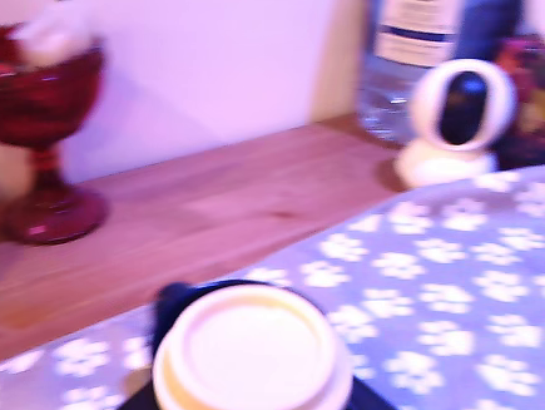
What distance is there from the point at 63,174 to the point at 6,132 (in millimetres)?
81

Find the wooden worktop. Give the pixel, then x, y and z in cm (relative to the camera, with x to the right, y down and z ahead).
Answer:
[198, 210], at (-6.8, 0.5, 51.7)

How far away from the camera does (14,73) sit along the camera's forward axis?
392 mm

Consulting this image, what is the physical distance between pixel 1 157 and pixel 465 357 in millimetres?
416

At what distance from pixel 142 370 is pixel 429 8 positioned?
0.42 meters

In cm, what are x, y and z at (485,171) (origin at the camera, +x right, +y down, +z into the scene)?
(18.6, -2.9, 51.9)

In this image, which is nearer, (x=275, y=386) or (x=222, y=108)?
(x=275, y=386)

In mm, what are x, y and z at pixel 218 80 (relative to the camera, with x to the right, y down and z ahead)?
(-56, -128, 594)

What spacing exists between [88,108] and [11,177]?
12.7 cm

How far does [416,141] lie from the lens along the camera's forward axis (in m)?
0.55

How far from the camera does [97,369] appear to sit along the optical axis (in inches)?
13.53

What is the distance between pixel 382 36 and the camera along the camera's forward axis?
1.964 ft

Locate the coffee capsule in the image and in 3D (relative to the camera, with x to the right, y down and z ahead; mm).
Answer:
[252,381], at (-3, 30, 95)

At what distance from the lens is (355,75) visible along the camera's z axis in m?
0.69

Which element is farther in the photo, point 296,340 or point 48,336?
point 48,336

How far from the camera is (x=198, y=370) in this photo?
0.316 feet

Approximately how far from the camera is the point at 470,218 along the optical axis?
1.657 feet

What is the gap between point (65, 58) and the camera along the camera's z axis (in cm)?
40.0

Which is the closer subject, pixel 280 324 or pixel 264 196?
pixel 280 324
